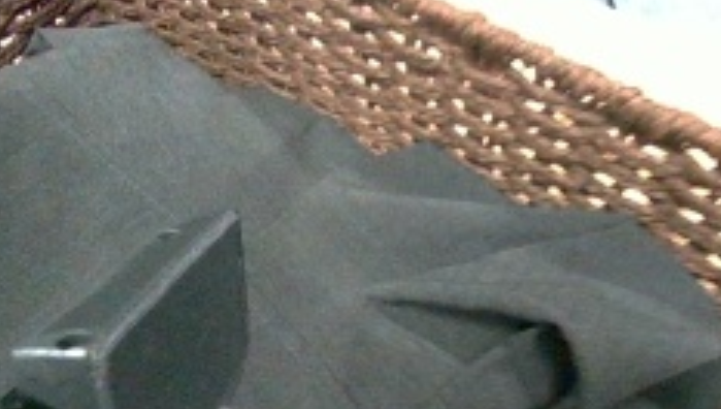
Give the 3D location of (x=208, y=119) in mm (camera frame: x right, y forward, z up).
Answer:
(-52, 243, 29)

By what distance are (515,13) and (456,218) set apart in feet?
0.720

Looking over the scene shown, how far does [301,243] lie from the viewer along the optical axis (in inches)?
8.85

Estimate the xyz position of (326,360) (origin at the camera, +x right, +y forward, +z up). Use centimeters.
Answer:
(-0.9, 19.6, -4.5)

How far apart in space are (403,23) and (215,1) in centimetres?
9.9

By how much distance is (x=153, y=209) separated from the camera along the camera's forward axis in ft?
0.717

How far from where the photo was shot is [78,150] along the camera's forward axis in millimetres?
220

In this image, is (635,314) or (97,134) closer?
(635,314)

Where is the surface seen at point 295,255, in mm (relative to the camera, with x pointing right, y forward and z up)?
(-20, 224, -17)

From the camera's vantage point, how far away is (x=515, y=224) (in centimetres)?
19.6

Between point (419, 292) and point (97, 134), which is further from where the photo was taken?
point (97, 134)

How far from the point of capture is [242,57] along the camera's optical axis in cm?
29.0

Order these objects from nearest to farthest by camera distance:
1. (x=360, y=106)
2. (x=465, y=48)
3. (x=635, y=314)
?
1. (x=635, y=314)
2. (x=465, y=48)
3. (x=360, y=106)

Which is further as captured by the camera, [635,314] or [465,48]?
[465,48]

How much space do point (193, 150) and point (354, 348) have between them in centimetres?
9.0

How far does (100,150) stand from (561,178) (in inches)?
5.66

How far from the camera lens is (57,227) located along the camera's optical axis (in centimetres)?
21.7

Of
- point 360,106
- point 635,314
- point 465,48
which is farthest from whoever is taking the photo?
point 360,106

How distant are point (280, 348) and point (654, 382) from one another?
0.358ft

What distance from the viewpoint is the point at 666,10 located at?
4.453 ft

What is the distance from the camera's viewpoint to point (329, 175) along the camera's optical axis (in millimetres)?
231

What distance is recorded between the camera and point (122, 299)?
65 millimetres

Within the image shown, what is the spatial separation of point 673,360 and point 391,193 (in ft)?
0.319
